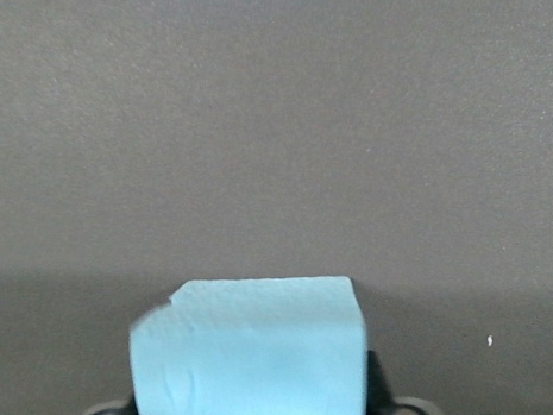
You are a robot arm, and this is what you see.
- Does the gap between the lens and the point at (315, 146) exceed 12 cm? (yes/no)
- Yes
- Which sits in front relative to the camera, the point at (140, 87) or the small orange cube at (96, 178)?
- I can't find the small orange cube in this picture.
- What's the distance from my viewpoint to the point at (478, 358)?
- Somewhere near 16.6 cm.
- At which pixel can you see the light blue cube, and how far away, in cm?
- (247, 340), 11.4 cm
